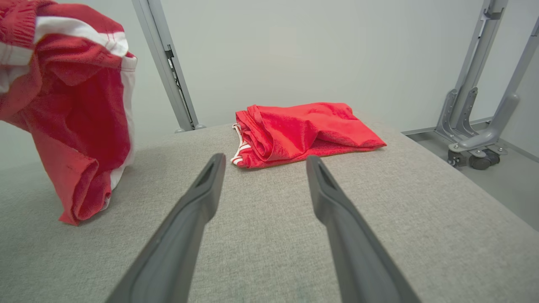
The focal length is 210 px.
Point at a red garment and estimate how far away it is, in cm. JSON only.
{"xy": [317, 128], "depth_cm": 27.6}
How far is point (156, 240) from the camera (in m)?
0.061
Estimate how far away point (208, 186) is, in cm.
8.2
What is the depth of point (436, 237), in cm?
17.9
